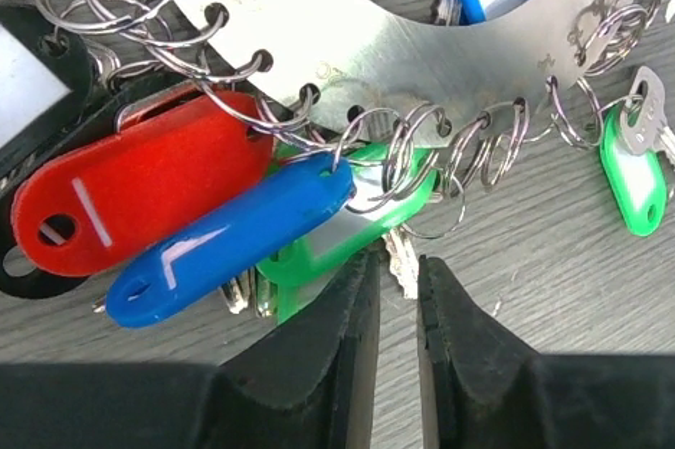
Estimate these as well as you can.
If you ran np.flipud on the photo, which side would the green tag at [632, 170] appear on, right or left?
Right.
From the camera's spot, on which side of the green tag at [632, 170] should I tell someone to look for the blue tag at [187, 266], left or right?
Left.
For a narrow frame that holds only half the photo, right or left, which half should go in so the red tag at [115, 196] is excluded?
Right.
Should a centred tool travel towards or away from the left side of the frame to grab the red tag at [115, 196]?
Towards.
